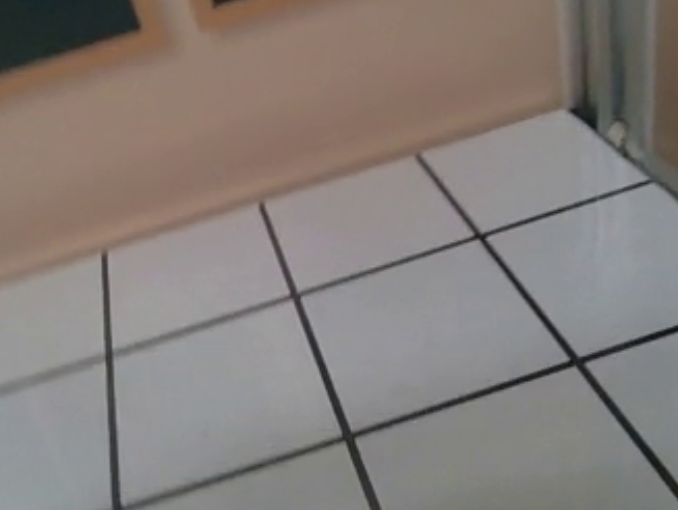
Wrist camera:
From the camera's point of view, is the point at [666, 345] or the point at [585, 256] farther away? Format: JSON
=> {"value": "point at [585, 256]"}
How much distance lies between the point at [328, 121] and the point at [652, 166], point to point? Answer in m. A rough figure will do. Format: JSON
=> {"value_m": 0.20}
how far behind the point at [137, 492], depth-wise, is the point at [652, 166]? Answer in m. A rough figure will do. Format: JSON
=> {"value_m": 0.19}
